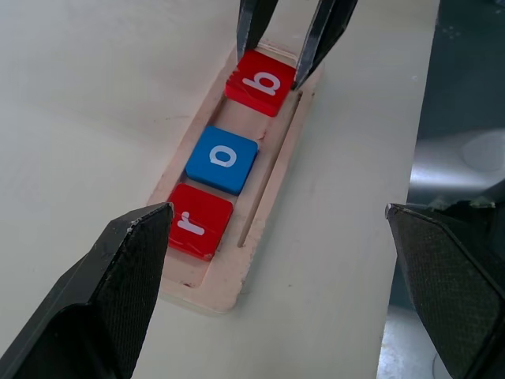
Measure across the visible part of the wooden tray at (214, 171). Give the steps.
Physical size ≈ 5.9 cm
Edge pixels: (175, 156), (276, 195)
Size in the image = √((276 - 175)² + (195 - 156)²) = 108 px
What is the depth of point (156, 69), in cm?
19.5
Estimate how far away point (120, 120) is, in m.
0.179
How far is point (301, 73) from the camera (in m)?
0.165
